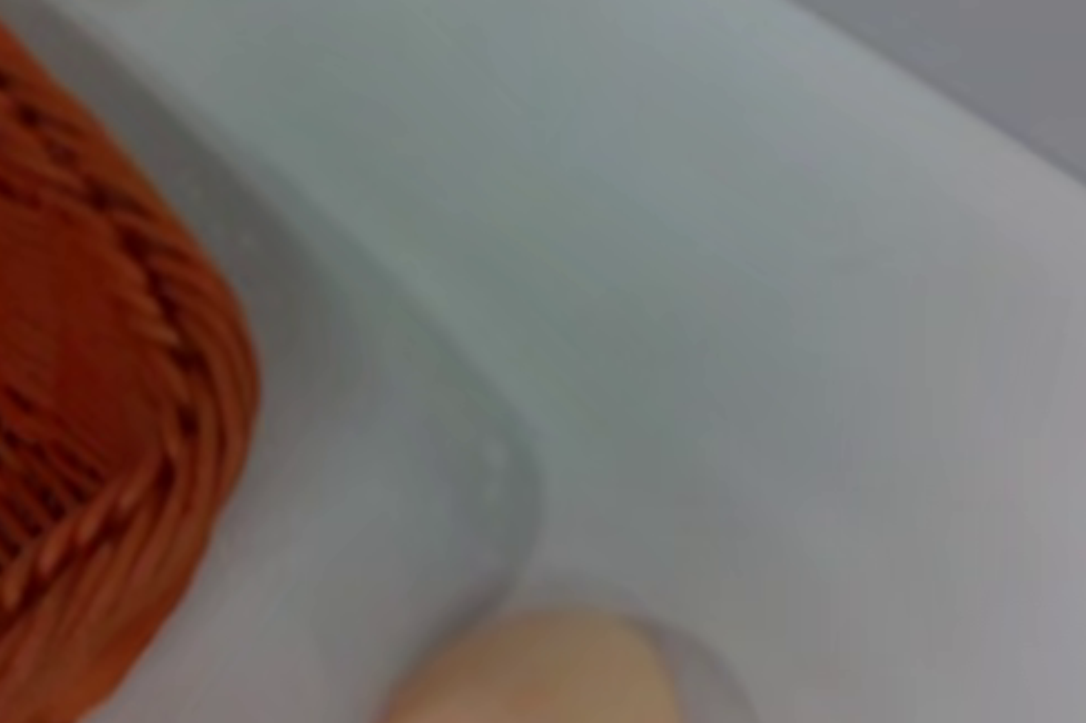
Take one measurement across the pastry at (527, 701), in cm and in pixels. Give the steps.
Physical span ≈ 5.4 cm
Edge pixels: (390, 701), (677, 701)
Span in the image = 677 - 390 = 287 px
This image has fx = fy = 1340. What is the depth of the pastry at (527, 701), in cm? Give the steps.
Depth = focal length * physical span / span in the image = 1340 * 5.4 / 287 = 25.2 cm
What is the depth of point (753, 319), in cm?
29.0
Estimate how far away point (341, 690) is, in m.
0.264
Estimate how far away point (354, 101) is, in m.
0.328
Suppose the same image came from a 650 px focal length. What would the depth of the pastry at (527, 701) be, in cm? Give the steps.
Depth = focal length * physical span / span in the image = 650 * 5.4 / 287 = 12.2 cm
